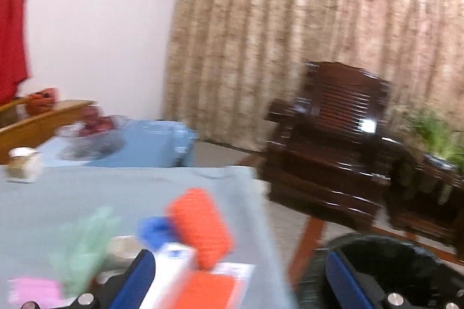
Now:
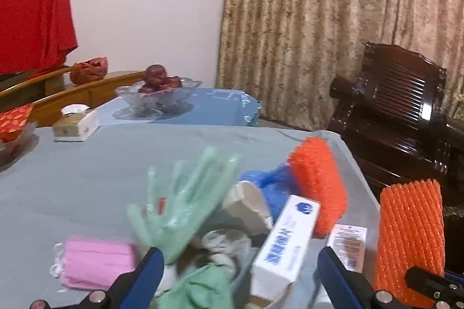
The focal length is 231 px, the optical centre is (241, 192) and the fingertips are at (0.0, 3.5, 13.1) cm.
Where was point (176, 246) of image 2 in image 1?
[80, 283]
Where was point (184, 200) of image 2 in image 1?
[83, 250]
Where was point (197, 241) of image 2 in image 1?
[98, 278]
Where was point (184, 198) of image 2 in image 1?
[83, 248]
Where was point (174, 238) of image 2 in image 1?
[79, 279]
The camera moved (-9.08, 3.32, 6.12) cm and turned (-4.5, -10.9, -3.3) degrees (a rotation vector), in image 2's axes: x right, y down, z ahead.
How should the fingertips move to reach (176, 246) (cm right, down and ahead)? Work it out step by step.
In image 1: (80, 283)
Lens distortion: too large to triangulate
Estimated depth ≈ 16.8 cm
Right of the camera ≈ -4.9 cm
Down from the camera ≈ 4.1 cm
From the fingertips = (right, down, depth) − fingertips = (-4.9, 4.1, 16.8) − (0.0, 3.5, 13.1) = (-4.9, 0.6, 3.7) cm
Between the fingers? no
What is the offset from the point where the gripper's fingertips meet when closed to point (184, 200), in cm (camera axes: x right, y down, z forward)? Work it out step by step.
In image 1: (83, 250)
Lens distortion: too large to triangulate
Estimated depth ≈ 18.2 cm
Right of the camera = (x − centre x) × depth / focal length = (184 − 241) × 18.2 / 231 = -4.5 cm
Down from the camera = (y − centre y) × depth / focal length = (200 − 192) × 18.2 / 231 = 0.6 cm
From the fingertips = (right, down, depth) − fingertips = (-4.5, 0.6, 18.2) − (0.0, 3.5, 13.1) = (-4.5, -2.9, 5.1) cm
Between the fingers? no
